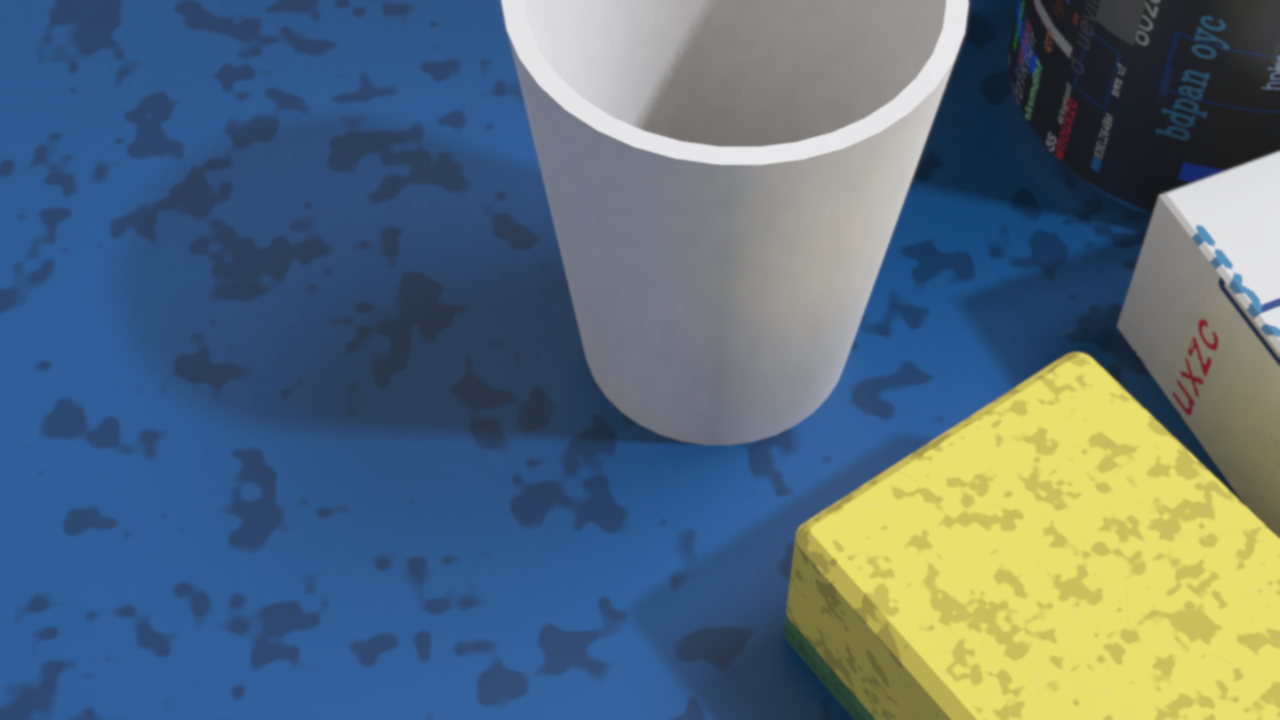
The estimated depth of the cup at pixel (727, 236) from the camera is 289 mm.
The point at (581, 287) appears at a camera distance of 324 mm.
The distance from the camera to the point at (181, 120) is 388 mm.
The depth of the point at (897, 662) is 291 mm.
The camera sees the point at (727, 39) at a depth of 336 mm.
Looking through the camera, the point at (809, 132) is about 344 mm away.
